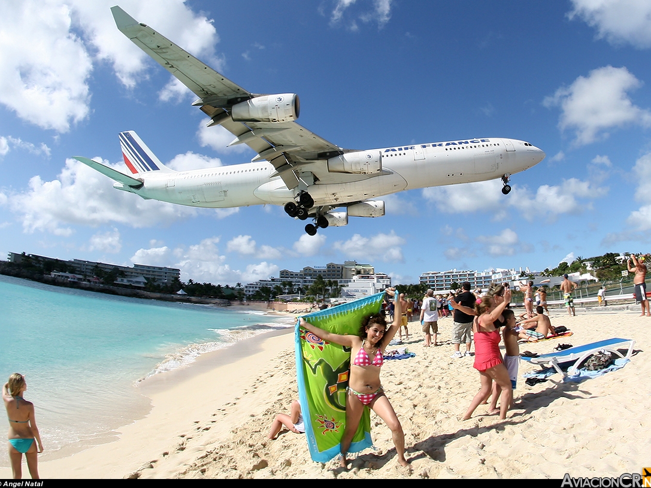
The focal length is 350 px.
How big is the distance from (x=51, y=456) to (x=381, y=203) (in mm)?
19085

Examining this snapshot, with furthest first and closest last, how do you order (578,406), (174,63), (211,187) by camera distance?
(211,187) > (174,63) > (578,406)

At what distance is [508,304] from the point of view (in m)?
5.46

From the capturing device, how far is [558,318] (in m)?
16.8

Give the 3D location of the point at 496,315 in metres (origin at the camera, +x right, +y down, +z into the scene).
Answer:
(2.41, 1.01, 5.10)

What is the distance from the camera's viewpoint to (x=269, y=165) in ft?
61.6

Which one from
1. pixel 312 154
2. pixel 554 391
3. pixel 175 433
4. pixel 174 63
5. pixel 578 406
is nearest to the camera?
pixel 578 406

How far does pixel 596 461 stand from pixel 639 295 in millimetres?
13372

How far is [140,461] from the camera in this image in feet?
18.4

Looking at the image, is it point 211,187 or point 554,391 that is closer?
point 554,391

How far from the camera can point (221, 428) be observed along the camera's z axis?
6.98 meters

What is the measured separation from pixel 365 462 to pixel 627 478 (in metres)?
2.51

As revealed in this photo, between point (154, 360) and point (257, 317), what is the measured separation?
5538 cm

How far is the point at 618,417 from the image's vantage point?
13.9 ft

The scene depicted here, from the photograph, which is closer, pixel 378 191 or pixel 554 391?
pixel 554 391

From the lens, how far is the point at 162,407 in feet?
31.6

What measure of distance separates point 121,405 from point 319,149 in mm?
12105

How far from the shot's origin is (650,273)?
24.9 m

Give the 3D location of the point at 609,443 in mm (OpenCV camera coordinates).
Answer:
(2908, 2051, 3744)

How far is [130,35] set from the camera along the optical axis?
1081 centimetres

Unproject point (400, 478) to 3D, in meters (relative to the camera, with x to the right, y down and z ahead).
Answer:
(0.80, 2.49, 3.81)

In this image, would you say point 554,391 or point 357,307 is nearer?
point 357,307

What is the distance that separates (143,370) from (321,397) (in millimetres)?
14080
